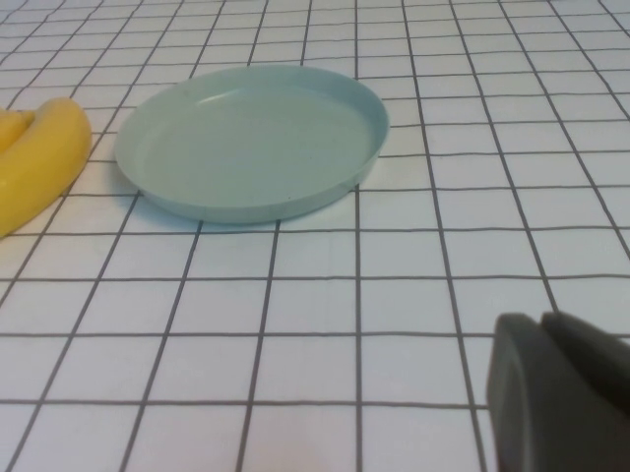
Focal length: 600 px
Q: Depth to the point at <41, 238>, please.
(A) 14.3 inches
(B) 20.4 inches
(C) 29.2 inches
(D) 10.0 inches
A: A
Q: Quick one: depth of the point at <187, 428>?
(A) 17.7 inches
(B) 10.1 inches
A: B
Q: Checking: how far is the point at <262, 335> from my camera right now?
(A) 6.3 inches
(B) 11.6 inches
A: B
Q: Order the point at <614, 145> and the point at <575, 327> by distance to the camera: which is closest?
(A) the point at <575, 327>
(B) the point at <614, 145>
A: A
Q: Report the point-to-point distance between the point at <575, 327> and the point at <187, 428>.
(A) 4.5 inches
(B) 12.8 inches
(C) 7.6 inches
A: C
